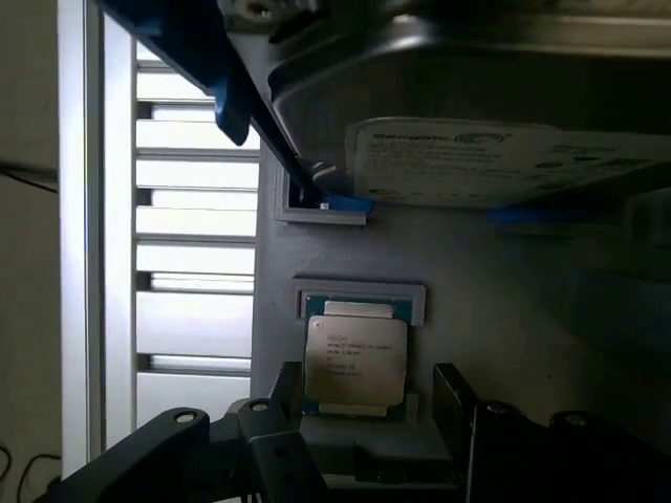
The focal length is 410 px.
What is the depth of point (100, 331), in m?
0.199
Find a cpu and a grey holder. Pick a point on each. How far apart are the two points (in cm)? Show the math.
Cpu: pixel (355, 357), depth ≈ 17.3 cm
Grey holder: pixel (418, 303), depth ≈ 17.4 cm
Gap across the image ≈ 3.5 cm
Depth gap = 17.4 − 17.3 = 0.1 cm
Total distance = √(gap across the image² + depth gap²) = √(3.5² + 0.1²) = 3.5 cm
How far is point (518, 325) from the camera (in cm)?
18.4
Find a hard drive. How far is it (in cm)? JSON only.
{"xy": [493, 162], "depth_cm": 8.6}
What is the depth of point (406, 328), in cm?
17.3
